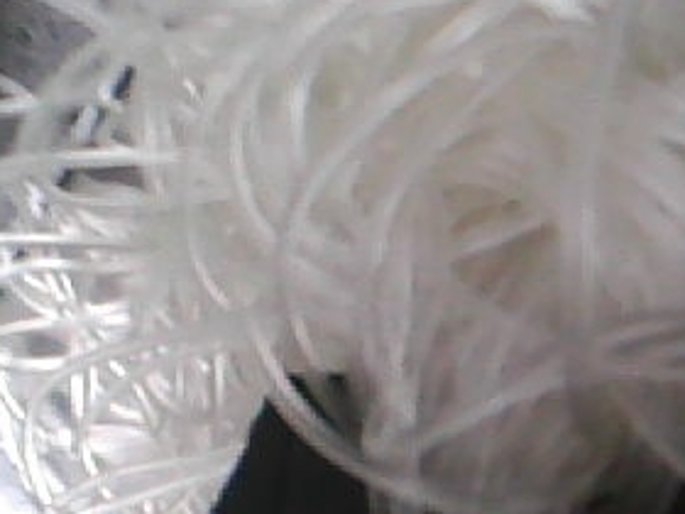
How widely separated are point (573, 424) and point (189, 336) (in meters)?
0.069

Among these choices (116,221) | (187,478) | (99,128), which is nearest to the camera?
(187,478)

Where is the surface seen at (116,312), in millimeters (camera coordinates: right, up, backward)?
(-35, -8, -195)

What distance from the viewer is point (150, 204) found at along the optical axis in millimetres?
181

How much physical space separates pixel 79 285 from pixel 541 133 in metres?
0.114

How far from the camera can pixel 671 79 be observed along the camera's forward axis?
134mm

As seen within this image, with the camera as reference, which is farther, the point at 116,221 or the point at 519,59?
the point at 116,221

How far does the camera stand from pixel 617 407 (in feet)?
0.341

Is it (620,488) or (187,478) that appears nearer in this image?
(620,488)

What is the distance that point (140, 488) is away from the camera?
185 millimetres

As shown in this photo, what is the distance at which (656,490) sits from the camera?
3.84 inches

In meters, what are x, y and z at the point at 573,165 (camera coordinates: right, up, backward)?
(0.023, 0.009, -0.120)

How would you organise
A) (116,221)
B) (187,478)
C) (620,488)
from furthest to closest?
(116,221), (187,478), (620,488)

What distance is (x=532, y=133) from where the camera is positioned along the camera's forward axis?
0.401ft

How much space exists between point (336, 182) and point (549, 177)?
0.022 m

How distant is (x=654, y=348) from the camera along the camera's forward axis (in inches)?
4.25

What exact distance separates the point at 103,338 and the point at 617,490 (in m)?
0.118

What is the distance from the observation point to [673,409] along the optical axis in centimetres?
10.5

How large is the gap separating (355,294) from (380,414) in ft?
0.043

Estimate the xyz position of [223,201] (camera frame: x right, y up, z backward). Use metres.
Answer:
(-0.015, 0.007, -0.153)

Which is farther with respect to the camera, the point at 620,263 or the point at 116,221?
the point at 116,221

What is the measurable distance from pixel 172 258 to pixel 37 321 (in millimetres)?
50

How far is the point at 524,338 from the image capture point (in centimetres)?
11.0
